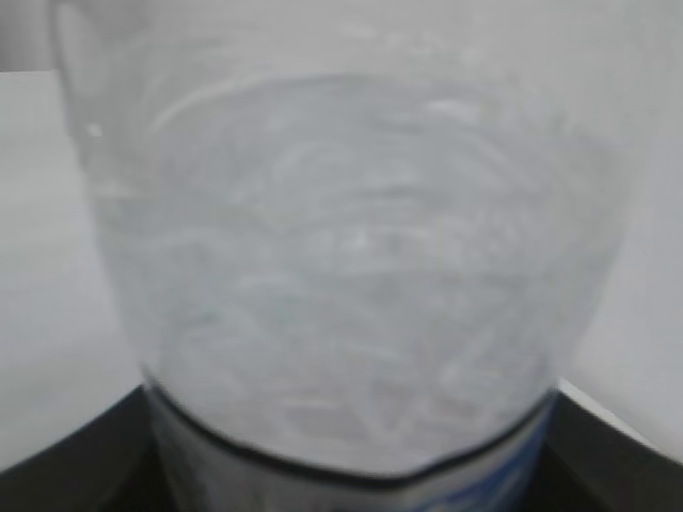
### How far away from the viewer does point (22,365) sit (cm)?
34.8 cm

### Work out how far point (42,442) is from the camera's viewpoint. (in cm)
30.4 cm

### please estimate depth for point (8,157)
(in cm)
54.8 cm

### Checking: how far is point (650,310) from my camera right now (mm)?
394 mm

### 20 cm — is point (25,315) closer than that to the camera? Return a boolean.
false

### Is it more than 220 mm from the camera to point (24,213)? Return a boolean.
true

